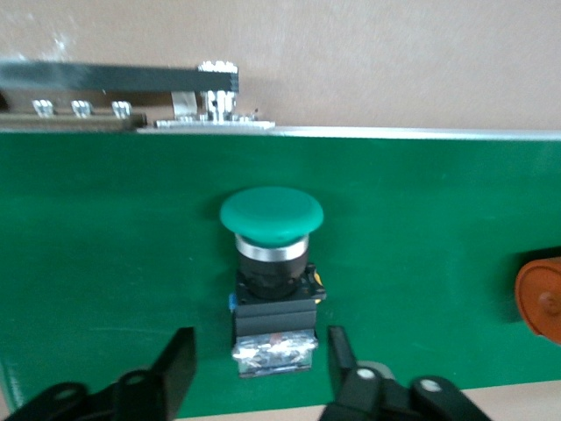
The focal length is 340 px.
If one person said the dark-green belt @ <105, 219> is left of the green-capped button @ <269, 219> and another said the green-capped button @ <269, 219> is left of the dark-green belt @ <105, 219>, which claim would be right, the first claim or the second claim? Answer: The first claim
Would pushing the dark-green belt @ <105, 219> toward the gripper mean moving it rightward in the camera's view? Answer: Yes
